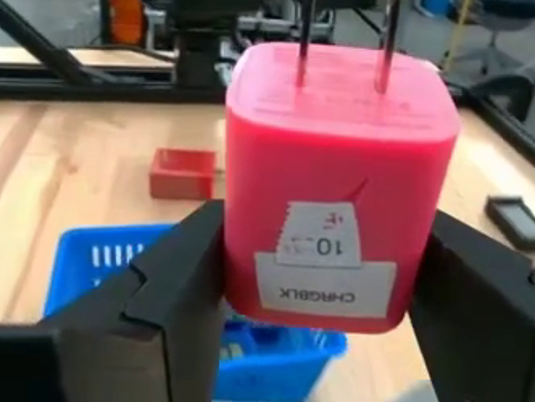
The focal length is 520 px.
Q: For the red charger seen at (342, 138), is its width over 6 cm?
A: Nope
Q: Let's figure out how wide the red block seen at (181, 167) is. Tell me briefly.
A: Something like 5.3 cm.
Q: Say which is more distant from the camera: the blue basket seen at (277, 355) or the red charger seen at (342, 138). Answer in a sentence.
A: The blue basket is the farther one.
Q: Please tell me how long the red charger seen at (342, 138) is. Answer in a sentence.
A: I'd put the red charger seen at (342, 138) at 4.6 cm.
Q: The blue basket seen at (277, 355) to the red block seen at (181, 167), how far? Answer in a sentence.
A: That's roughly 22.5 cm.
